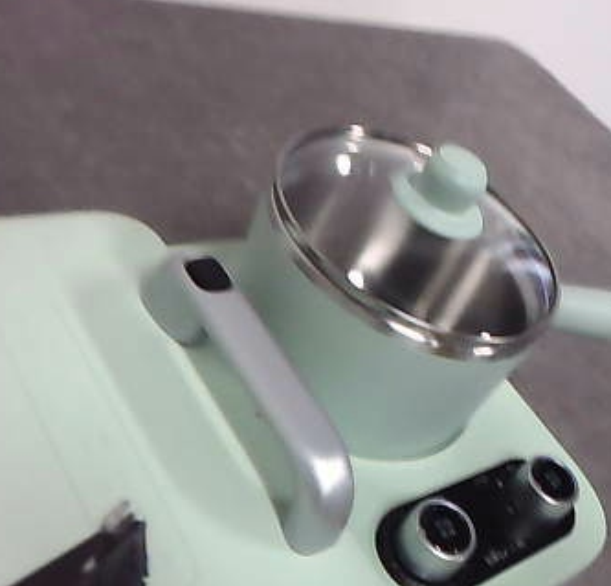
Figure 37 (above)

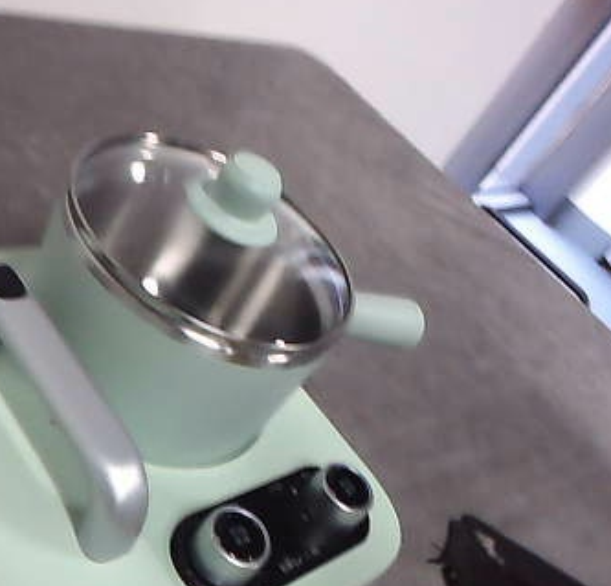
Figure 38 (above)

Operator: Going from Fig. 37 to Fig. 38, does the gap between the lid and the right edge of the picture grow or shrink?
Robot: Grow
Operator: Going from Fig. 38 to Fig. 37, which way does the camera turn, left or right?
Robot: Left
